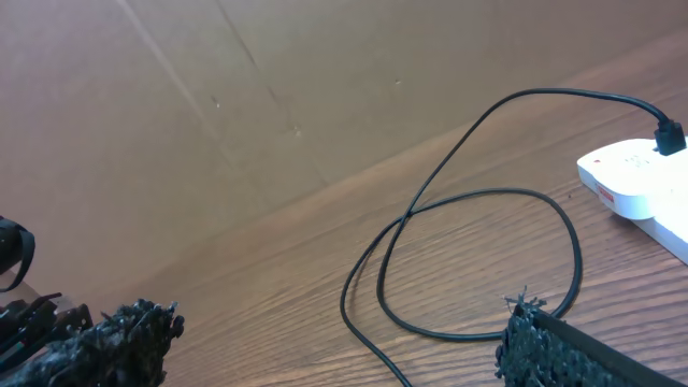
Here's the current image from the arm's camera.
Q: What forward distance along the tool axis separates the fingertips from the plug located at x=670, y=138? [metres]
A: Around 0.160 metres forward.
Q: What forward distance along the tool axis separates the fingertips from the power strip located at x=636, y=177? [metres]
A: Around 0.162 metres forward.
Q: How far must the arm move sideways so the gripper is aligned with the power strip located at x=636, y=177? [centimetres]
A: 21.4 centimetres right, more or less.
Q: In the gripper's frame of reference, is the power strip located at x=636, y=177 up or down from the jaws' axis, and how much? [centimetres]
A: Go 2.3 centimetres down.
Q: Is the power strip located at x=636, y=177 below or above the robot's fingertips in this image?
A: In the image, the power strip located at x=636, y=177 is above the robot's fingertips.
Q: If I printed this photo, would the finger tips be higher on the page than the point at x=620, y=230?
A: No.
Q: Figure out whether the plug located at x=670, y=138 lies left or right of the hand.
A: I'd say right.
